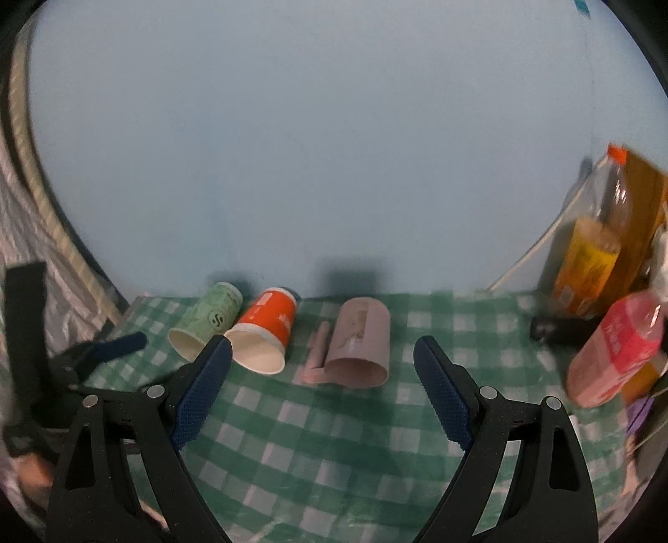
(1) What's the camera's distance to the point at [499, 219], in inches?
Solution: 11.0in
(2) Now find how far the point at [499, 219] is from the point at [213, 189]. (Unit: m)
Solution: 0.399m
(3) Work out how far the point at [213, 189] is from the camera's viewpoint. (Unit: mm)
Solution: 335mm
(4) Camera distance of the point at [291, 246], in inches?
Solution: 14.8in
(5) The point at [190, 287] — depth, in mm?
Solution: 493mm
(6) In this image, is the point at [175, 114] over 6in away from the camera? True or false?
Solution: true
